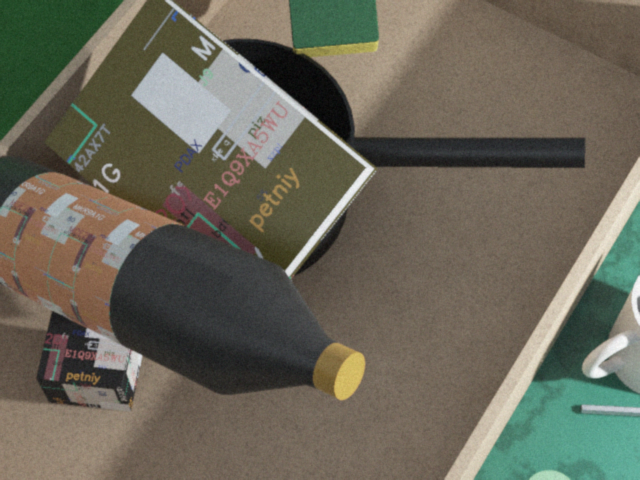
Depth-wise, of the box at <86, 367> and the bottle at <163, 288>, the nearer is the bottle.
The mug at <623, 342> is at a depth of eighty-nine centimetres.
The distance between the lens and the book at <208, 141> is eighty-seven centimetres.
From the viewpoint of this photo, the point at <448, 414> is ninety-five centimetres away.
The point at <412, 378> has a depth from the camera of ninety-six centimetres.
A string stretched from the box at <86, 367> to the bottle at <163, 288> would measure sixteen centimetres.
